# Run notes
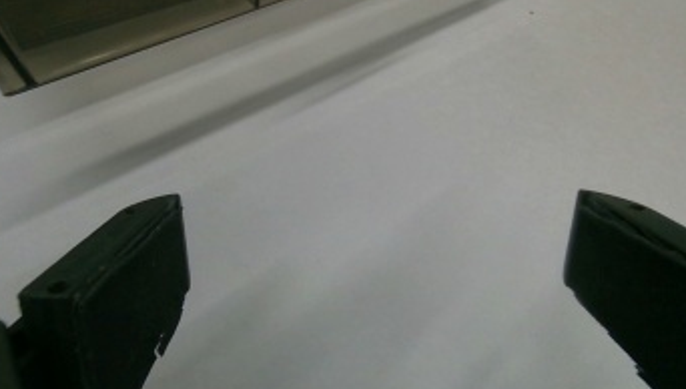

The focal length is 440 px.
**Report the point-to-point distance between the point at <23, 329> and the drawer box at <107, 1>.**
Taking depth into account, the point at <23, 329> and the drawer box at <107, 1> are 9 cm apart.

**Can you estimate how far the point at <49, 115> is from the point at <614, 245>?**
From the point at <614, 245> to the point at <49, 115> it is 18 cm.

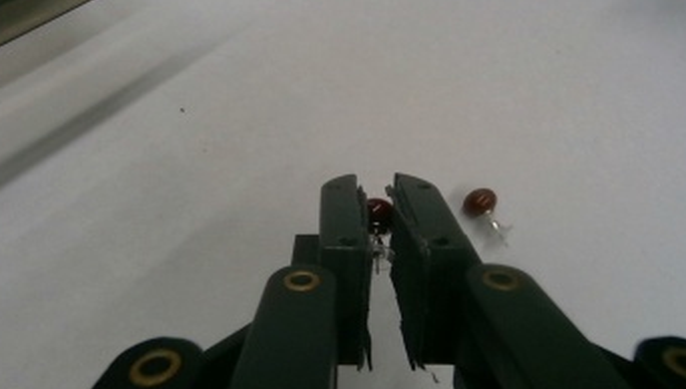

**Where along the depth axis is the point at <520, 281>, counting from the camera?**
Measured from the camera, the point at <520, 281> is 7 cm away.

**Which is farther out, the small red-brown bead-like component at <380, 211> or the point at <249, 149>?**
Of the small red-brown bead-like component at <380, 211> and the point at <249, 149>, the more remote from the camera is the point at <249, 149>.

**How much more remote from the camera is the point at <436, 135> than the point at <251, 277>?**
How much farther the point at <436, 135> is than the point at <251, 277> from the camera: 3 cm.

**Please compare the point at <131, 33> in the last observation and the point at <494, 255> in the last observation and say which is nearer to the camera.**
Measured from the camera, the closer of the point at <131, 33> in the last observation and the point at <494, 255> in the last observation is the point at <494, 255> in the last observation.

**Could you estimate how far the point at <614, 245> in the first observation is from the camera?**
The depth of the point at <614, 245> in the first observation is 8 cm.

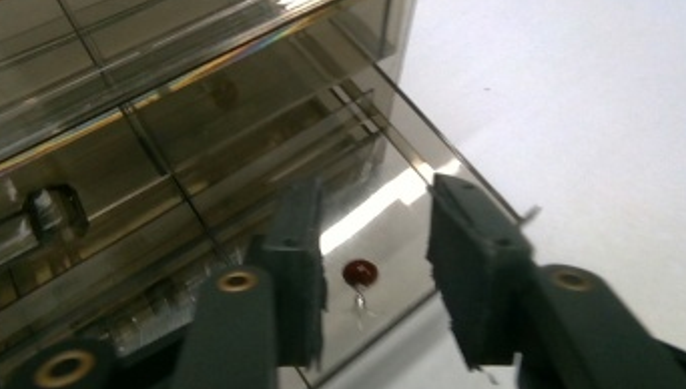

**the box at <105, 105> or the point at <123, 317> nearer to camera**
Looking at the box at <105, 105> and the point at <123, 317>, the camera sits closer to the box at <105, 105>.

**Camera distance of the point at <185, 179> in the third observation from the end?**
Judging by eye, the point at <185, 179> in the third observation from the end is 15 cm from the camera.

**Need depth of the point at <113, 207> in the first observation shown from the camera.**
The z-distance from the camera to the point at <113, 207> in the first observation shown is 14 cm.

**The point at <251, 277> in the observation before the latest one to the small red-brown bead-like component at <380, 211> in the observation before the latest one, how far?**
A straight line from the point at <251, 277> in the observation before the latest one to the small red-brown bead-like component at <380, 211> in the observation before the latest one would be 5 cm long.

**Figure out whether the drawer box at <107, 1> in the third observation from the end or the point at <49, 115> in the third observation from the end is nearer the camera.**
Of the drawer box at <107, 1> in the third observation from the end and the point at <49, 115> in the third observation from the end, the one nearer the lens is the drawer box at <107, 1> in the third observation from the end.

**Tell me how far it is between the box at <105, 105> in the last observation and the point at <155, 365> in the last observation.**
distance from the box at <105, 105> in the last observation to the point at <155, 365> in the last observation is roughly 5 cm

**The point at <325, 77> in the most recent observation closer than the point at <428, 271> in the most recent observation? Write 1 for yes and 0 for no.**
1

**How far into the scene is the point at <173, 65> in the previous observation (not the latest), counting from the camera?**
Measured from the camera, the point at <173, 65> in the previous observation (not the latest) is 17 cm away.

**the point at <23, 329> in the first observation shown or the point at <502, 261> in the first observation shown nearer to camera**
Between the point at <23, 329> in the first observation shown and the point at <502, 261> in the first observation shown, the lens is nearest to the point at <23, 329> in the first observation shown.

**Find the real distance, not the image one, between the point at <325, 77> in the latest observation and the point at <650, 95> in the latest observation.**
The Euclidean distance from the point at <325, 77> in the latest observation to the point at <650, 95> in the latest observation measures 19 cm.

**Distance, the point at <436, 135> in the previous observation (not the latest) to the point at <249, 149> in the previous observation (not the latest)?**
The point at <249, 149> in the previous observation (not the latest) lies at a distance from the point at <436, 135> in the previous observation (not the latest) of about 7 cm.

